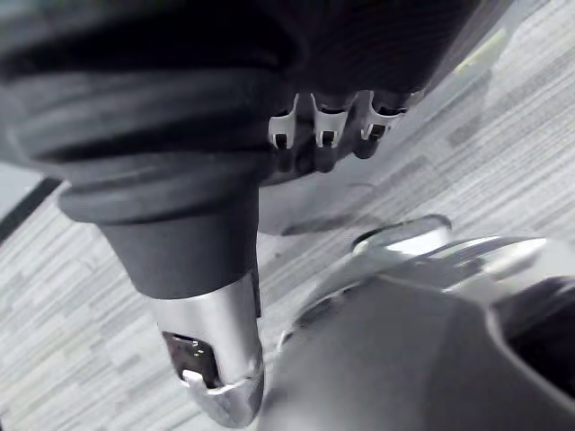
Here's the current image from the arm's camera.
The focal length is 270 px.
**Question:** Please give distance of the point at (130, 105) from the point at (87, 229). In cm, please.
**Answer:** About 86.7 cm apart.

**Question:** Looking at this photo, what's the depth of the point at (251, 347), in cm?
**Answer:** Around 7.0 cm.

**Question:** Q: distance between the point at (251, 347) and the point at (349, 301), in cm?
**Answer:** About 9.1 cm apart.

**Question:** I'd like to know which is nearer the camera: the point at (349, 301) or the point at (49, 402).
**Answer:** The point at (349, 301), it seems.

